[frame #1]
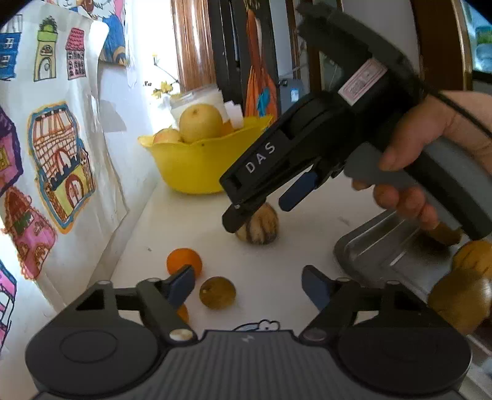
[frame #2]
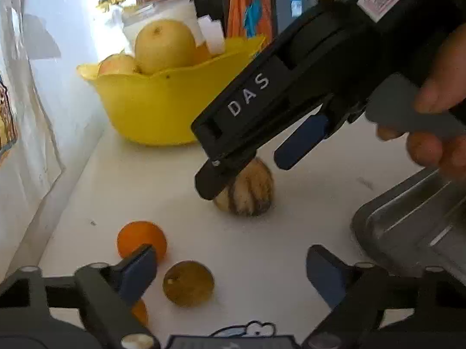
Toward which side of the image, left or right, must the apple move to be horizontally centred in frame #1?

right

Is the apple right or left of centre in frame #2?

left

